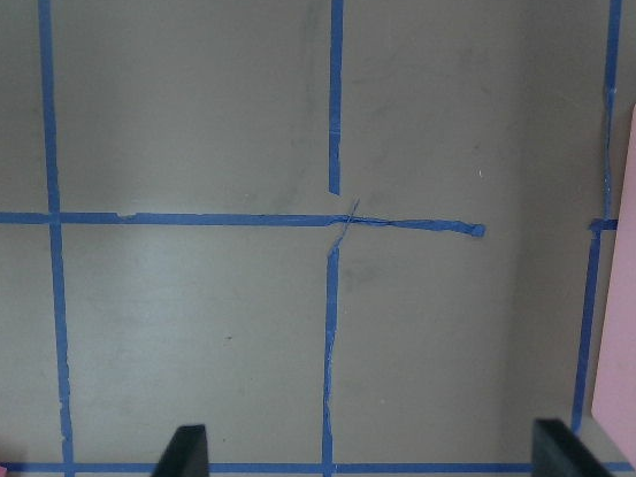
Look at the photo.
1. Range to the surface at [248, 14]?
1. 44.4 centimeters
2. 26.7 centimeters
1
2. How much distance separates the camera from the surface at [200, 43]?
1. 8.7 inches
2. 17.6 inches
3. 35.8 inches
2
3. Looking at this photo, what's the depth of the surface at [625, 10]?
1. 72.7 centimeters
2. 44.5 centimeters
2
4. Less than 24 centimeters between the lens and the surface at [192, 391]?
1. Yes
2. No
2
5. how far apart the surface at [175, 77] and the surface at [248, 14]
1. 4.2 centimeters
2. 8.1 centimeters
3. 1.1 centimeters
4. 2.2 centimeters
2
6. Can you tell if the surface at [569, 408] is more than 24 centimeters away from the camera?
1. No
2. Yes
2
